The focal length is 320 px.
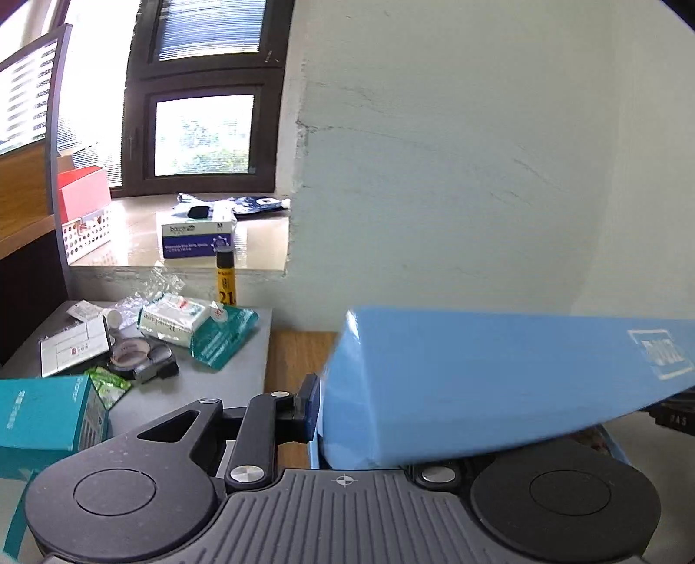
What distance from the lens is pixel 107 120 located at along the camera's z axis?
3.528ft

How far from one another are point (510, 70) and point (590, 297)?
0.466 metres

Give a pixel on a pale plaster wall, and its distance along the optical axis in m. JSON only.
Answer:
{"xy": [456, 174], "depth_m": 0.452}

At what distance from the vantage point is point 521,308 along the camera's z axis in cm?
57.4

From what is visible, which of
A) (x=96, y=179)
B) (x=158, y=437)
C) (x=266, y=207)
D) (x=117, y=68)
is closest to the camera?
(x=158, y=437)

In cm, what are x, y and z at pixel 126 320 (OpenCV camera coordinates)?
(-31.5, 2.6, 39.6)

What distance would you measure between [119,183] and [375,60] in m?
1.433

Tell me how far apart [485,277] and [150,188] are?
4.633 ft

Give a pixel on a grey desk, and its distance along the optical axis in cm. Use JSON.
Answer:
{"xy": [217, 386], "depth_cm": 33.2}

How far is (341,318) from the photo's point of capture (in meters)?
0.547

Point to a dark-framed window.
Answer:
(204, 135)

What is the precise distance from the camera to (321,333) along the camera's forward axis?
510mm

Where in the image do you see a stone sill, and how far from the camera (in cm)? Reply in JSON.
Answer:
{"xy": [143, 243], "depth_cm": 58.1}

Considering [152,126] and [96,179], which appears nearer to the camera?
[96,179]

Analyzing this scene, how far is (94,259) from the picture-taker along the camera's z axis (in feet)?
1.592

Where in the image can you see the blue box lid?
(500, 382)

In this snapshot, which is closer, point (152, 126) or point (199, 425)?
point (199, 425)

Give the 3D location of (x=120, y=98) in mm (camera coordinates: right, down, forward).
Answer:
(-1062, -974, 1038)

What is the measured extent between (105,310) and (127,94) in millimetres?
1331

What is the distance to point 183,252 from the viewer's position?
0.516 metres

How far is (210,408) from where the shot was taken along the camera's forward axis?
0.287ft

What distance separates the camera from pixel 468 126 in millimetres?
416
